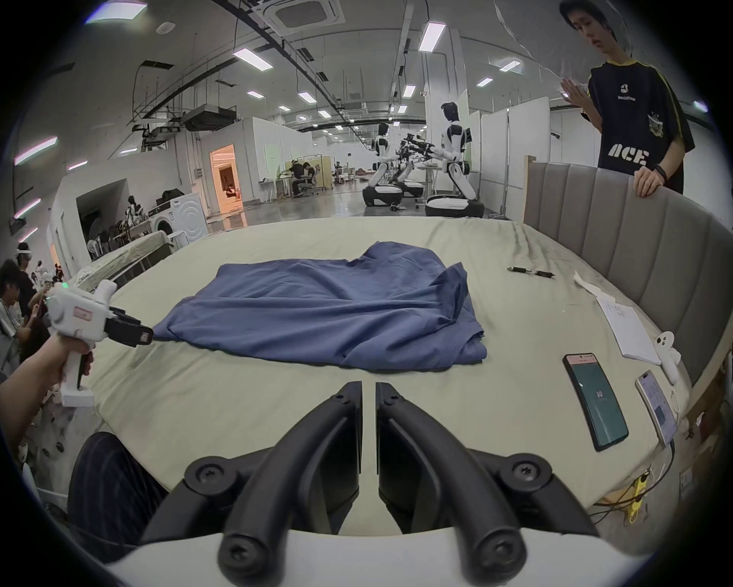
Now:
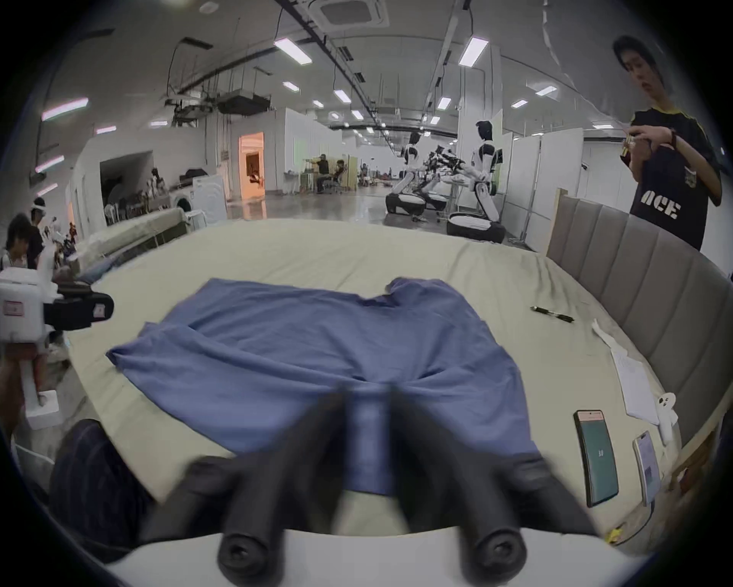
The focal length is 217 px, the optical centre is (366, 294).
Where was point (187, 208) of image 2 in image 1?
[168, 230]
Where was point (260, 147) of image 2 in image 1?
[232, 160]
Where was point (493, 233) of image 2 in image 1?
[472, 211]
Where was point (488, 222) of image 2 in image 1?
[465, 201]
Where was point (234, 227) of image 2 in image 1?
[220, 236]
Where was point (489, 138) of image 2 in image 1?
[456, 118]
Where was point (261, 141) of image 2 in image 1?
[232, 154]
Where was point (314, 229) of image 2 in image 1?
[292, 229]
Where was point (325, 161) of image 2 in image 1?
[298, 165]
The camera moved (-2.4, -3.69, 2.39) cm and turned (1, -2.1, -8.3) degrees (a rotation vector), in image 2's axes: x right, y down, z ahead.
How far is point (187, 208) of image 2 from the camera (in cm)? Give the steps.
Match in image 1: (168, 230)
Lens distortion: too large to triangulate
Depth by eye ~ 194.8 cm
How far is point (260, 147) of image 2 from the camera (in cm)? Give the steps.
Match in image 1: (232, 160)
Lens distortion: too large to triangulate
Depth by eye ~ 580.9 cm
